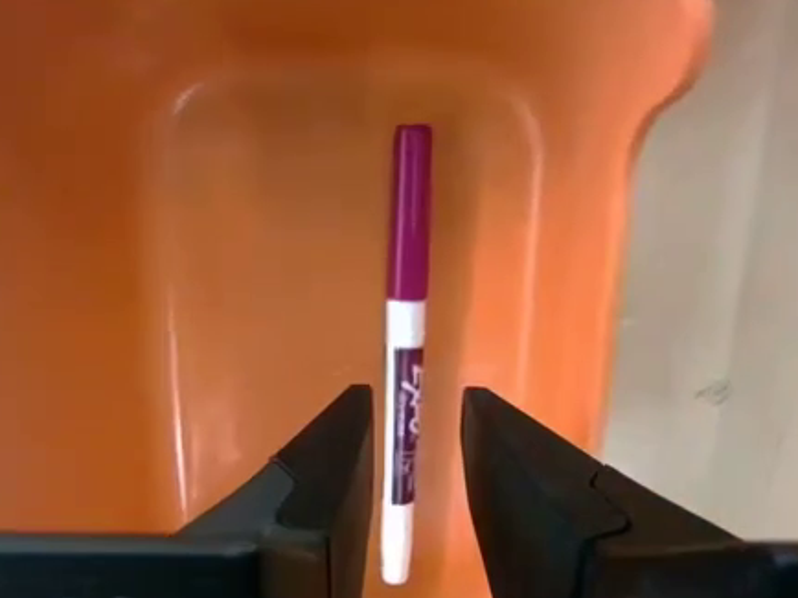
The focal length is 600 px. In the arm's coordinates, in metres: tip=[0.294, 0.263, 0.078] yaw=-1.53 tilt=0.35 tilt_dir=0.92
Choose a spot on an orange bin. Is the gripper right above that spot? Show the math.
Orange bin: at (21, 254)
Going straight down, the gripper lands at: (470, 353)
Offset right in the picture ≈ -0.098 m
Offset up in the picture ≈ 0.030 m
Picture right, in the arm's axes = (cos(yaw), sin(yaw)) = (cos(-1.53), sin(-1.53)) = (0.041, -0.999)
Picture up, in the arm's axes = (-sin(yaw), cos(yaw)) = (0.999, 0.041)
Move = offset right × picture right + offset up × picture up = -0.098 × (0.041, -0.999) + 0.030 × (0.999, 0.041) = (0.026, 0.099) m
Target = tip + move = (0.294, 0.263) + (0.026, 0.099) = (0.320, 0.362) m
Length of the move = √(0.026² + 0.099²) = 0.102 m
Lined up (within 0.02 m)? 0.102 ≥ 0.02, so no
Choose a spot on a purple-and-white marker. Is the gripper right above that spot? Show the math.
Purple-and-white marker: at (407, 254)
Going straight down, the gripper lands at: (470, 353)
Offset right in the picture ≈ -0.016 m
Offset up in the picture ≈ 0.029 m
Picture right, in the arm's axes = (cos(yaw), sin(yaw)) = (cos(-1.53), sin(-1.53)) = (0.041, -0.999)
Picture up, in the arm's axes = (-sin(yaw), cos(yaw)) = (0.999, 0.041)
Move = offset right × picture right + offset up × picture up = -0.016 × (0.041, -0.999) + 0.029 × (0.999, 0.041) = (0.028, 0.017) m
Target = tip + move = (0.294, 0.263) + (0.028, 0.017) = (0.322, 0.280) m
Length of the move = √(0.028² + 0.017²) = 0.033 m
Lined up (within 0.02 m)? 0.033 ≥ 0.02, so no
